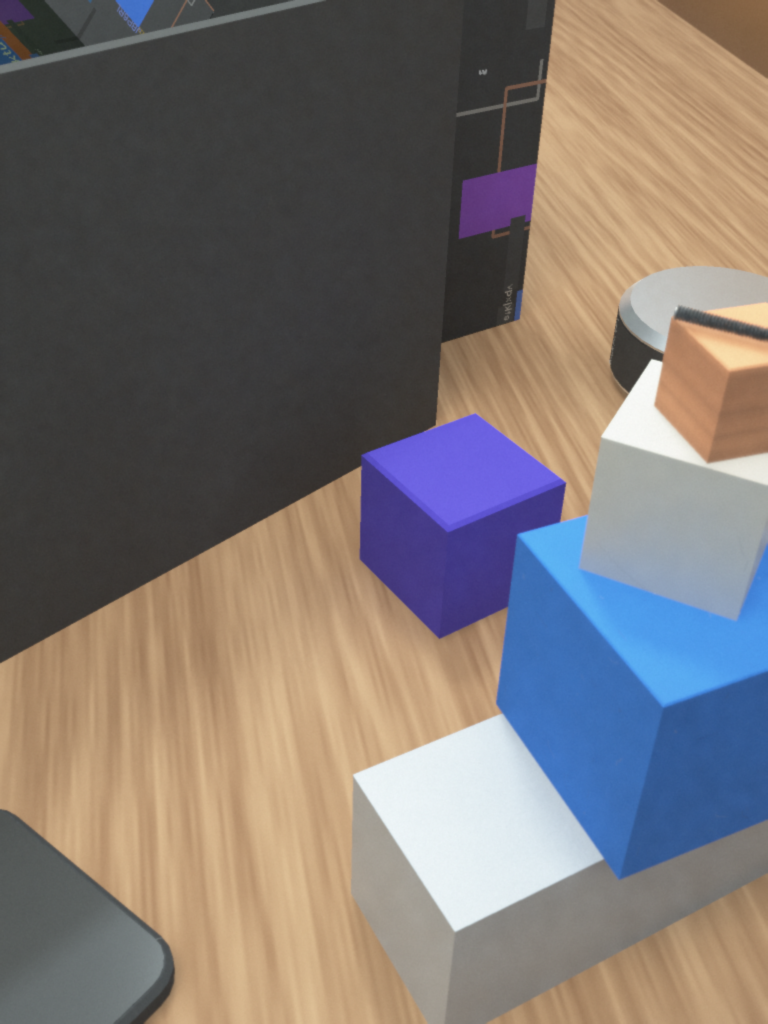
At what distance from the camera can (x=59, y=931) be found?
0.274 metres

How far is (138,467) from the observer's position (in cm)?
35.7

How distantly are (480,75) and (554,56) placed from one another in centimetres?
44.9

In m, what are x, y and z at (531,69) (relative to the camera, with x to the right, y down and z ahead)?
(0.059, -0.176, 0.459)

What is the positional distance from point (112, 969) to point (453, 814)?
88 millimetres

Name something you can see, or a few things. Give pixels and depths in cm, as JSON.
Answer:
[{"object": "bolt", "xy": [721, 323], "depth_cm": 20.8}]

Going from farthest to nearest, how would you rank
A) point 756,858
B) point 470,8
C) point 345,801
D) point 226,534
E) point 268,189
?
point 470,8 > point 226,534 > point 268,189 > point 345,801 > point 756,858

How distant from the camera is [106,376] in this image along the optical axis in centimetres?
33.1

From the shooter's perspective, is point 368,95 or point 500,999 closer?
point 500,999

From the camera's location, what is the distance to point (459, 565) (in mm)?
350

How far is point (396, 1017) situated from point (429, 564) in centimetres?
13.3

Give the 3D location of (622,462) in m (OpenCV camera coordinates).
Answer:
(0.046, -0.009, 0.221)

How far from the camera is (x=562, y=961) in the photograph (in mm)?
269

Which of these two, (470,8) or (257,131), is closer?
(257,131)

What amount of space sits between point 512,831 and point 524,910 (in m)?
0.017

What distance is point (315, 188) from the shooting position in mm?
356

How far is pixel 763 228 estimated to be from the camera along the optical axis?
62.2cm

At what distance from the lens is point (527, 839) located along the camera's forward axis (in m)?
0.252
